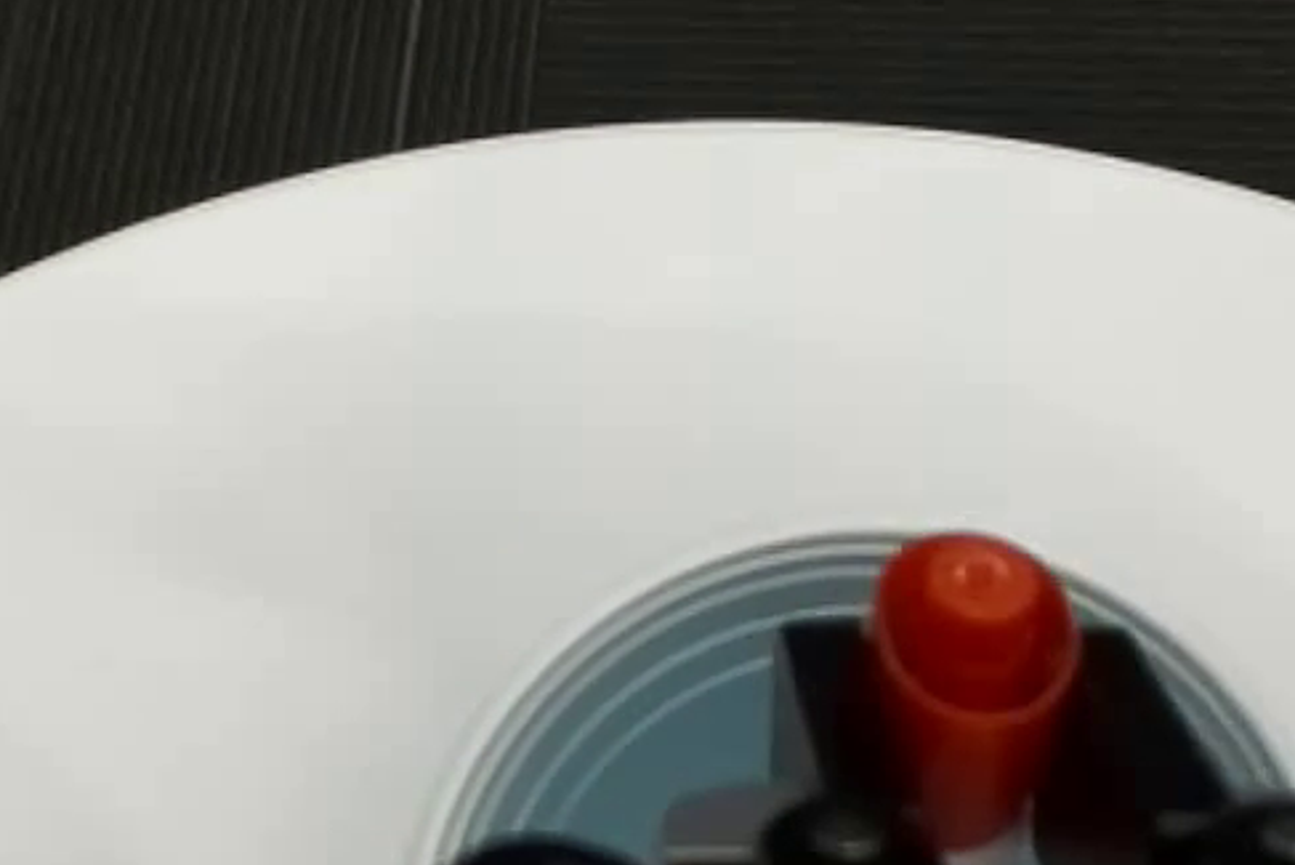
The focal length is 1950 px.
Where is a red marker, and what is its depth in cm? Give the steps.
Pixel: (971, 706)
Opposite edges: (891, 745), (1056, 717)
Span in pixels = sqrt((1056 - 891)^2 + (745 - 717)^2) = 167 px
True span: about 1.3 cm
Depth = focal length * true span / span in pixels = 1950 * 1.3 / 167 = 15.2 cm
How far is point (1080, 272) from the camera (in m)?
0.336
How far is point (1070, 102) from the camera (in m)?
1.138
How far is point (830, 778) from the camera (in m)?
0.146
